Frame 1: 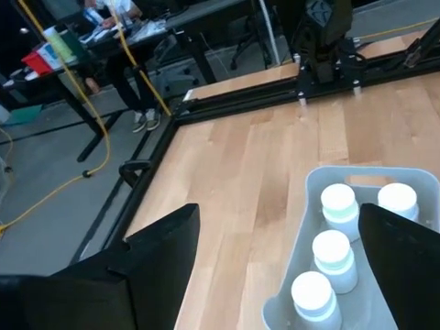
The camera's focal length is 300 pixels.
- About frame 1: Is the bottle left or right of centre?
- right
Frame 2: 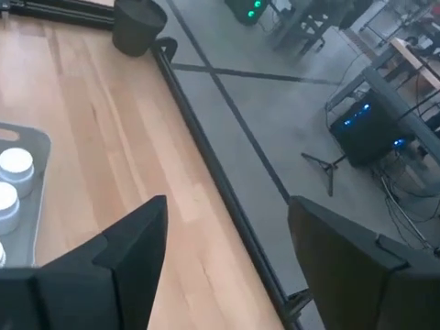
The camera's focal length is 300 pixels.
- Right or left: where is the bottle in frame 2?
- left
